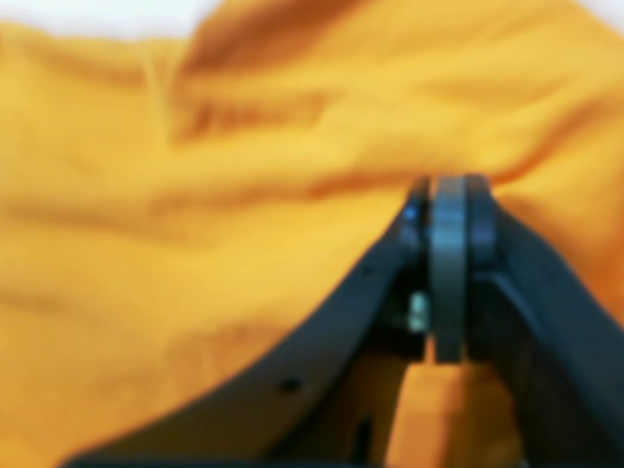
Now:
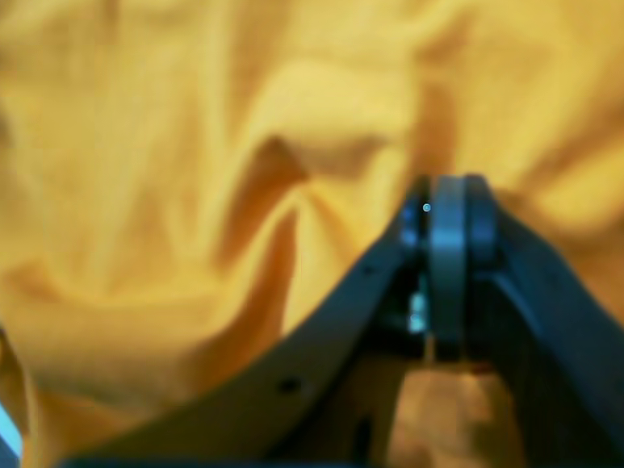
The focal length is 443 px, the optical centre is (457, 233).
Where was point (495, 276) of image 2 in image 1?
on the gripper
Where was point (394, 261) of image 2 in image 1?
on the gripper
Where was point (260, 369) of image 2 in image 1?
on the gripper
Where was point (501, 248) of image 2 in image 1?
on the gripper
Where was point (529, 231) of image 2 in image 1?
on the gripper
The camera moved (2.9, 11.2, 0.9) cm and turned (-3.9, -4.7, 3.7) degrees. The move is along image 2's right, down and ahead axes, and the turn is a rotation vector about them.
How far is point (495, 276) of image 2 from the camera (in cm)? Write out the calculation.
In image 1: it moves with the camera, so can't triangulate
Estimated depth ≈ 8.8 cm
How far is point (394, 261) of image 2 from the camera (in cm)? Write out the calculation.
In image 1: it moves with the camera, so can't triangulate
Estimated depth ≈ 8.6 cm
